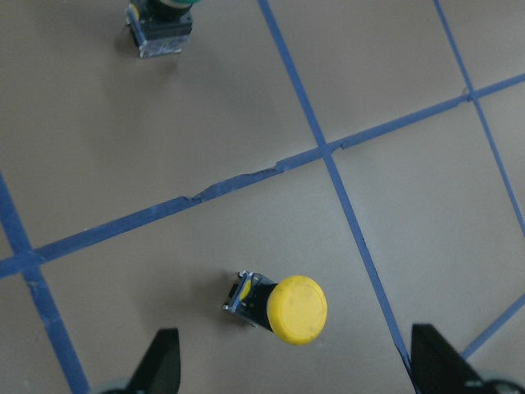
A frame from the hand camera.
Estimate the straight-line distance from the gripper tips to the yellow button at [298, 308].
0.043 metres

